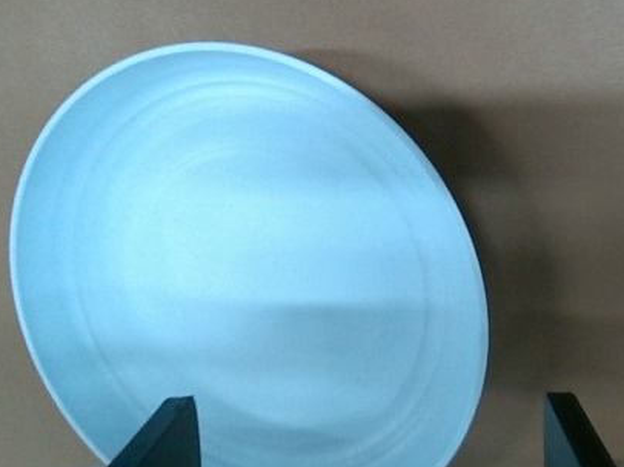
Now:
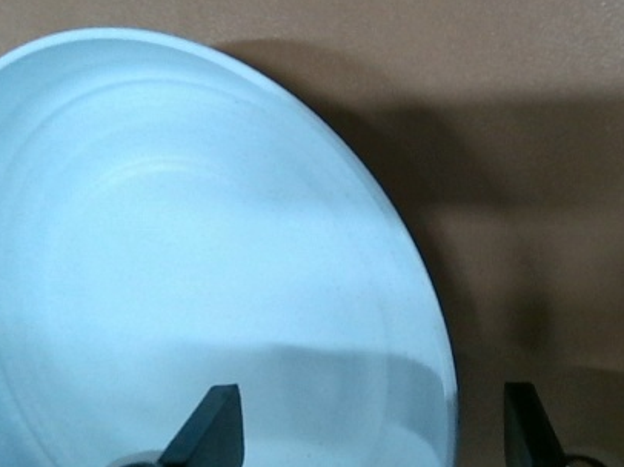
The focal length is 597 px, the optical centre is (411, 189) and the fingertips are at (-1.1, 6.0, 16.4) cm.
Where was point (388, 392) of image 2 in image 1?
[427, 329]
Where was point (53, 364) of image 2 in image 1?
[130, 316]
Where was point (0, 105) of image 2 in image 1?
[104, 103]
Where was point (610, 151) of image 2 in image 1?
[597, 138]
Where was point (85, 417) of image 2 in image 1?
[158, 359]
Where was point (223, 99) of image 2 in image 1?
[295, 97]
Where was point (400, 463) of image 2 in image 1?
[435, 381]
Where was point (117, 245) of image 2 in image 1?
[193, 216]
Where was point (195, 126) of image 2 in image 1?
[268, 118]
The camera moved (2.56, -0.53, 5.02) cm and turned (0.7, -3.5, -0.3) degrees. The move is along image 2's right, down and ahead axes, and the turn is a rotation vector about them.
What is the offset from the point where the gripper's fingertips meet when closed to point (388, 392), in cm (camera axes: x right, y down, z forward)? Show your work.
Match in image 1: (427, 329)
Lens distortion: small
With the camera's turn undone = (427, 329) rotated by (-0.7, 3.5, 0.3) degrees = (463, 337)
Disparity in x = 463 - 388 = 75 px
Pixels from centre = 463 - 411 = 52 px
Depth = (focal length · move right - pixels from centre · move ahead) / disparity = (597 · 2.56 - 52 · 5.02) / 75 = (1528.32 - 261.04) / 75 = 1267.28 / 75 = 16.9 cm
Right of the camera = (x - centre x) · depth / focal length = (388 - 411) · 16.9 / 597 = -0.7 cm
Down from the camera = (y - centre y) · depth / focal length = (392 - 189) · 16.9 / 597 = 5.7 cm
From the fingertips = (right, down, depth) - fingertips = (-0.7, 5.7, 16.9) - (-1.1, 6.0, 16.4) = (0.4, -0.3, 0.5) cm
Would the fingertips close on that exact spot? maybe
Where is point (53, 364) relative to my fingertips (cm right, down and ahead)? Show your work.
Match in image 1: (130, 316)
Lens distortion: small
With the camera's turn undone = (130, 316) rotated by (-0.7, 3.5, 0.3) degrees = (172, 319)
Disparity in x = 172 - 53 = 119 px
Pixels from centre = 172 - 411 = -239 px
Depth = (focal length · move right - pixels from centre · move ahead) / disparity = (597 · 2.56 - (-239) · 5.02) / 119 = (1528.32 - (-1199.78)) / 119 = 2728.1 / 119 = 22.9 cm
Right of the camera ≈ -13.9 cm
Down from the camera ≈ 6.8 cm
From the fingertips = (right, down, depth) - fingertips = (-13.9, 6.8, 22.9) - (-1.1, 6.0, 16.4) = (-12.8, 0.8, 6.5) cm
Would the fingertips close on that exact spot? no
